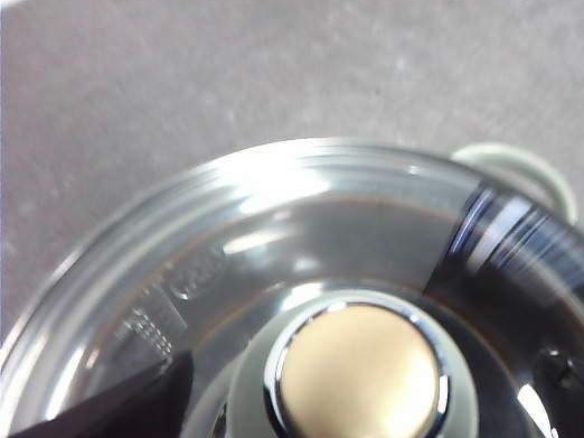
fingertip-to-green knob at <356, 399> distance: 1 cm
